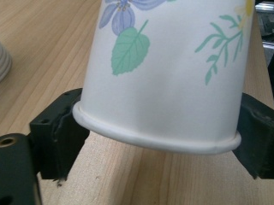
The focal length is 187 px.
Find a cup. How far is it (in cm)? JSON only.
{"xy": [166, 77], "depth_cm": 6.1}
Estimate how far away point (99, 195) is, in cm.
12.7
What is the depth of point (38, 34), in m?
0.221
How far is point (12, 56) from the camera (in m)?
0.200
